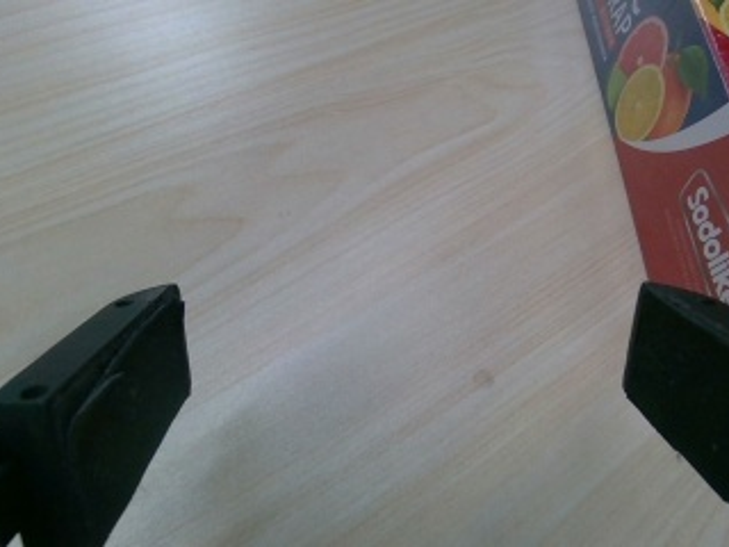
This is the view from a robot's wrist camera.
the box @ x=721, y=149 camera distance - 15.1 centimeters.
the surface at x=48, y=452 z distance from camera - 5.8 centimeters.
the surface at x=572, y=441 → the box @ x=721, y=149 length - 10.0 centimeters.
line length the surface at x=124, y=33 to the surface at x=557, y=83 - 18.2 centimeters.
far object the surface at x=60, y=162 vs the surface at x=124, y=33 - The surface at x=124, y=33.
